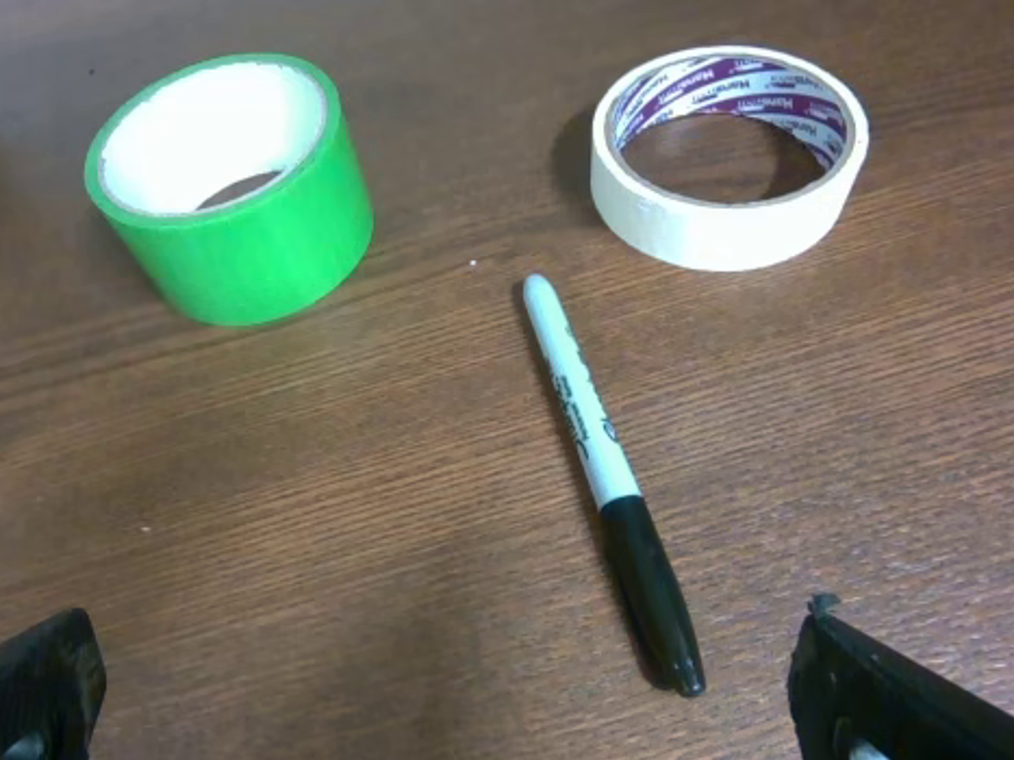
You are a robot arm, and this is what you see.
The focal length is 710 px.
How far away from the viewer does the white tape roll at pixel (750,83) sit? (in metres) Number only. 0.26
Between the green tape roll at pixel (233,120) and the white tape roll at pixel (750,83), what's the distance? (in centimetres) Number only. 20
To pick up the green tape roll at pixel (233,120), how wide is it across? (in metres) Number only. 0.08
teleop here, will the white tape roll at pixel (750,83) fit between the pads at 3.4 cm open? No.
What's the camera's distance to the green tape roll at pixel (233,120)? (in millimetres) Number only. 273
